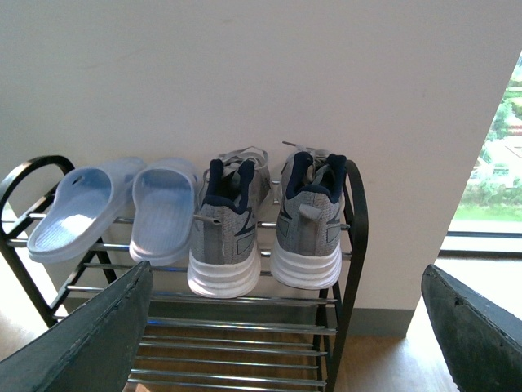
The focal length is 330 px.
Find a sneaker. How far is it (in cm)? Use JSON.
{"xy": [223, 257], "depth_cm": 31.2}
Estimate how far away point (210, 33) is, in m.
0.45
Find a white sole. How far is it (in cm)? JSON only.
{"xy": [308, 273], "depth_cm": 32.9}
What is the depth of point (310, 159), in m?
0.36
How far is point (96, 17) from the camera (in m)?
0.44
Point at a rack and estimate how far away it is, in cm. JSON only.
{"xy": [243, 343], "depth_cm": 79.6}
